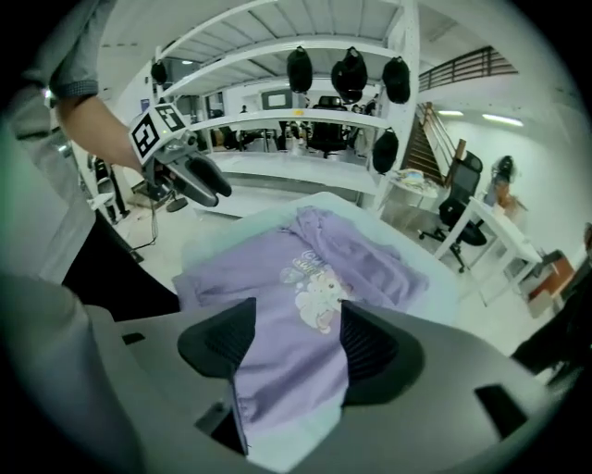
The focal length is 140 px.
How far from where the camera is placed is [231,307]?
0.241ft

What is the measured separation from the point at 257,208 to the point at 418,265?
1379mm

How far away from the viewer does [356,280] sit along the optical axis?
29.0 centimetres

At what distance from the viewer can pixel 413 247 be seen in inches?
14.64

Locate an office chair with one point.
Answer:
(459, 209)

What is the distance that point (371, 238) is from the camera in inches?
15.90

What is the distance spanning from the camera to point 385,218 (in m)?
1.552

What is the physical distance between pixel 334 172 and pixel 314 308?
39.74 inches

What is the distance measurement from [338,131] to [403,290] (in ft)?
7.295

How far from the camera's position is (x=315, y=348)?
0.193 meters

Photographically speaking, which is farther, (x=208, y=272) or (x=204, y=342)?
(x=208, y=272)

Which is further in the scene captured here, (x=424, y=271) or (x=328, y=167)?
(x=328, y=167)

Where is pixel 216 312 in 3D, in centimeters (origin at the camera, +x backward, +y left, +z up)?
(-6.4, 4.5, -4.3)

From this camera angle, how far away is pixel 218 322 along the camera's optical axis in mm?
56

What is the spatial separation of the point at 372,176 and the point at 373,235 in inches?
34.75

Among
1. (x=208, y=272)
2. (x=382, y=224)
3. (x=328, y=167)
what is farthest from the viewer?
(x=328, y=167)

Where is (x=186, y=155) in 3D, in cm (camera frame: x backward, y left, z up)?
(-18.6, 19.5, 13.7)

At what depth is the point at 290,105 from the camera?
766mm
